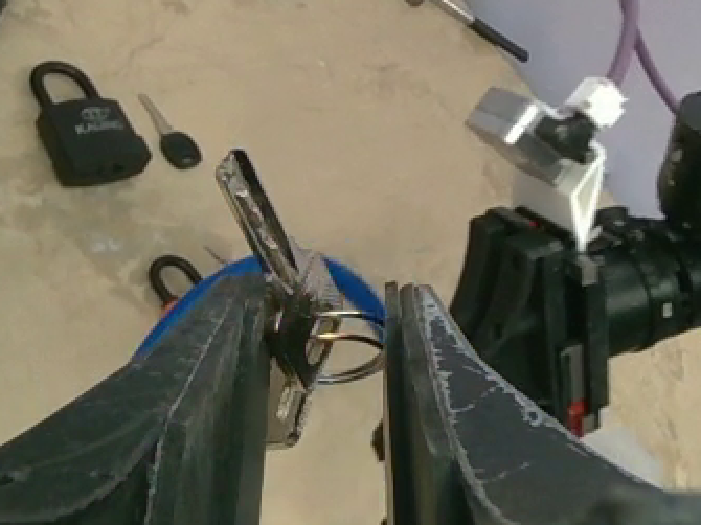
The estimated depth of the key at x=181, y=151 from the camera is 0.606 meters.
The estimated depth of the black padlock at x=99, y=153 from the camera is 0.534 meters.
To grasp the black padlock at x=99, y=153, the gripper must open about 0.051 meters.
